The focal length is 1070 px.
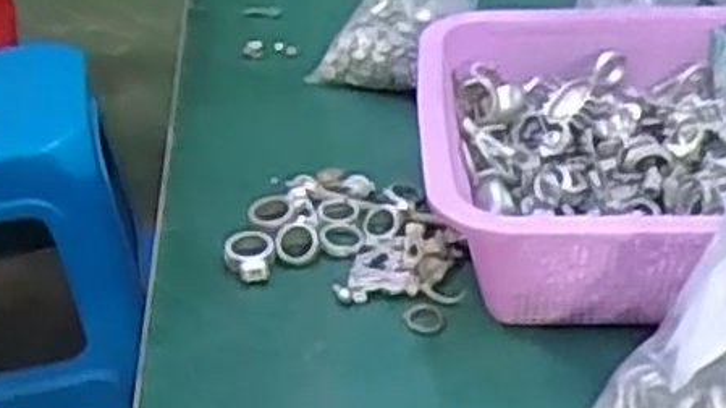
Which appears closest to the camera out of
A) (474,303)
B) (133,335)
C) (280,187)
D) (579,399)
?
(579,399)

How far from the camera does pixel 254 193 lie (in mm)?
608

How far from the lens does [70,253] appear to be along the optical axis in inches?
49.09

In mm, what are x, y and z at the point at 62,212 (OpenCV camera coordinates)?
(-337, 10, 1192)

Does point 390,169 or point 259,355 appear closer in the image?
point 259,355

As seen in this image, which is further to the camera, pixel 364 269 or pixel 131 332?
pixel 131 332

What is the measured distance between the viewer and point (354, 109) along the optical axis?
71.1 centimetres

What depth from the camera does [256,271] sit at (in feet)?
1.785

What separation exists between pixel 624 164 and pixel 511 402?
167 millimetres

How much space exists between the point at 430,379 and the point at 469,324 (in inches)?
1.60

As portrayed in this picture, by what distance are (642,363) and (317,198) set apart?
0.750 feet

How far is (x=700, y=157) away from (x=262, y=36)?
1.137ft

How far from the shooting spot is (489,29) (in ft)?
2.017

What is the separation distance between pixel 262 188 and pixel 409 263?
0.104m

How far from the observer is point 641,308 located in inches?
19.36

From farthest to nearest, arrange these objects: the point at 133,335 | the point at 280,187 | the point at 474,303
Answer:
the point at 133,335 → the point at 280,187 → the point at 474,303

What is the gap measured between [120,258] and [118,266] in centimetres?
1.2

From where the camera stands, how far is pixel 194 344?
1.669 feet

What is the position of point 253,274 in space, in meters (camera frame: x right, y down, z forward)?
(-0.056, 0.036, 0.544)

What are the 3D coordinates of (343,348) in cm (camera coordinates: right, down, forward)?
(-0.9, 6.8, 50.5)

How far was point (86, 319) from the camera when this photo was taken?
4.156 feet

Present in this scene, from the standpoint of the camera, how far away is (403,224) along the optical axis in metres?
0.574
